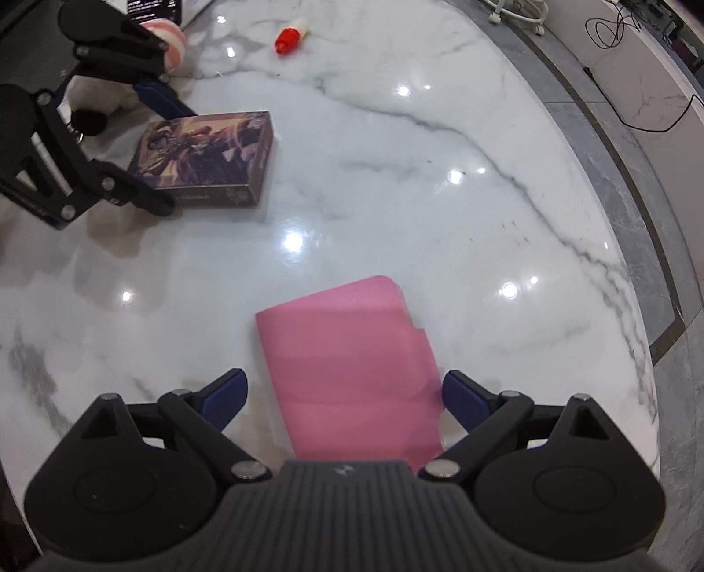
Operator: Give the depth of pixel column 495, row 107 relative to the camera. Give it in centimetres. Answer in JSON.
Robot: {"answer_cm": 20.4}
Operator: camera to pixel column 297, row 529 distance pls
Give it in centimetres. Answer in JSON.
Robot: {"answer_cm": 4.1}
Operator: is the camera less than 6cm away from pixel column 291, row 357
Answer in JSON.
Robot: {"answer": false}
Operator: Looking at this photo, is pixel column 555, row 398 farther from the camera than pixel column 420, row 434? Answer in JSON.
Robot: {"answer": true}
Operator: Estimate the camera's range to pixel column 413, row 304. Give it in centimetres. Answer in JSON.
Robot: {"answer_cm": 17.6}
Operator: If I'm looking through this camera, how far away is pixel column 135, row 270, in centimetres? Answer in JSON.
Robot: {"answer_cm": 17.6}
